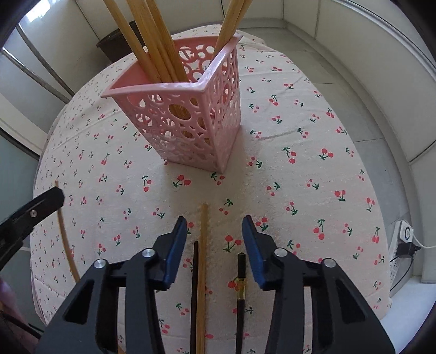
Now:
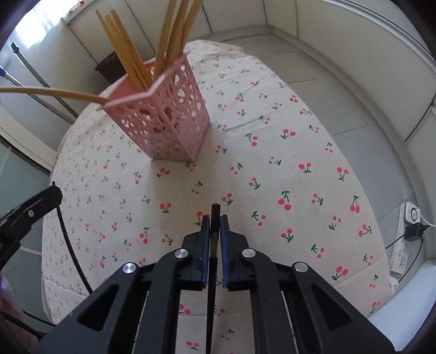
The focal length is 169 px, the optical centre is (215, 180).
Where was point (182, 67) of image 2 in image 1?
[230, 55]
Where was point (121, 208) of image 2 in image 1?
[125, 219]
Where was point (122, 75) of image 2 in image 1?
[127, 54]
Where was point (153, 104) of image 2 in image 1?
[198, 100]
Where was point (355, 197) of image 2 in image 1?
[377, 229]
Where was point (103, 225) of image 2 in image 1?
[103, 235]
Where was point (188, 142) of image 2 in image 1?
[221, 151]
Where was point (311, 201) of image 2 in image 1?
[342, 230]
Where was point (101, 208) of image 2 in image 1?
[100, 214]
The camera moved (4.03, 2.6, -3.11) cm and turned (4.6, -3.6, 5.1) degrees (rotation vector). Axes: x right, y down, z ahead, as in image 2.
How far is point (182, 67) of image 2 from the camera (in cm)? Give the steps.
Match in image 1: (230, 55)
Lens distortion: too large to triangulate
Depth by eye: about 13.5 cm
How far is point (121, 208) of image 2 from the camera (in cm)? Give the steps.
Match in image 1: (125, 219)
Lens distortion: too large to triangulate
Depth by eye: about 19.3 cm
